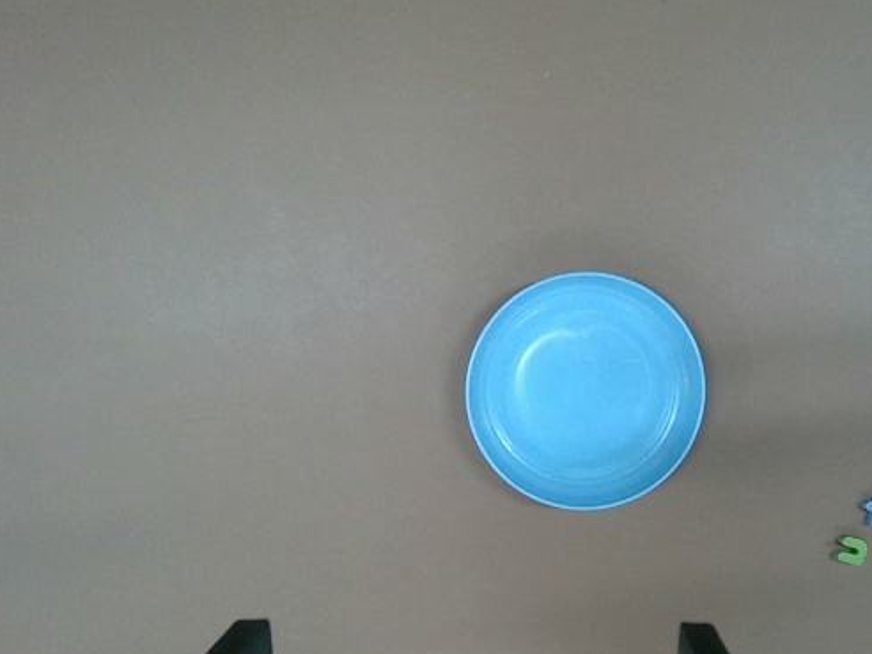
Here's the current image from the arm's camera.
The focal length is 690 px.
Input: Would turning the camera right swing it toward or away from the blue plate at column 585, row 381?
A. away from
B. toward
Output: B
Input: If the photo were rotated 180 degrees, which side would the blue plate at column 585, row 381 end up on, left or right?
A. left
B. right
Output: A
